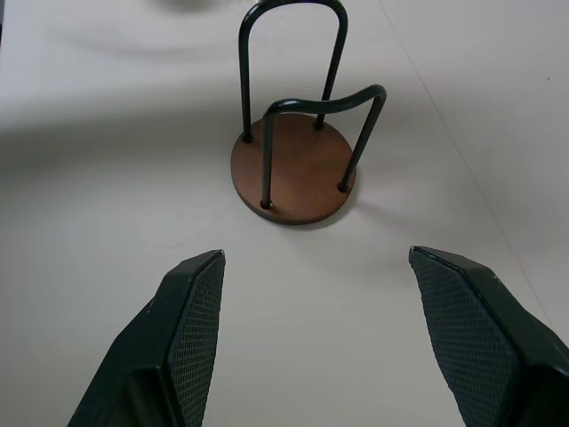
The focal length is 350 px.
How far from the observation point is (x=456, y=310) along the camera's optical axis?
0.255 feet

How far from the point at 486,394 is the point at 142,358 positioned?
0.065m

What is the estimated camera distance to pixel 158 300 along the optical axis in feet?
0.234

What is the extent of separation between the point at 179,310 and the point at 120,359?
1.3 cm

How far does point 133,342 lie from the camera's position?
63 mm

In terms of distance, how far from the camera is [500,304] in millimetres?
68

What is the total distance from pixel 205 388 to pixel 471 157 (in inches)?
12.50

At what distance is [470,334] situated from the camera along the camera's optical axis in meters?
0.072

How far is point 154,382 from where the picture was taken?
0.059 m

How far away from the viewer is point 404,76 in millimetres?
346

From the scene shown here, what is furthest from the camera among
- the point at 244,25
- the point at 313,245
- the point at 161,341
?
the point at 313,245

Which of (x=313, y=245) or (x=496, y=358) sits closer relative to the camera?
(x=496, y=358)

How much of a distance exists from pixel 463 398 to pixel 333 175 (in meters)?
0.222

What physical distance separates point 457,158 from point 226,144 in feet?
0.676

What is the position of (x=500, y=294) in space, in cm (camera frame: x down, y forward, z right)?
(1.6, 7.1, 4.5)

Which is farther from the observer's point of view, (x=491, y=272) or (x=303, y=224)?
(x=303, y=224)

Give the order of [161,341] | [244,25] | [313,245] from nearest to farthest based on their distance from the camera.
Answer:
[161,341]
[244,25]
[313,245]

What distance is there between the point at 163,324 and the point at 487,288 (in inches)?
2.58

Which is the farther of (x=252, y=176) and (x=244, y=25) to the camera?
(x=252, y=176)

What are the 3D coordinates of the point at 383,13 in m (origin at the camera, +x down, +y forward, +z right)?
(-0.220, 0.382, 0.114)

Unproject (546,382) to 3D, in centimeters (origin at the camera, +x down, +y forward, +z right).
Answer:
(2.8, 5.8, 4.5)

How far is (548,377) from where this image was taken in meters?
0.058

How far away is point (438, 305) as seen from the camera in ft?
0.285
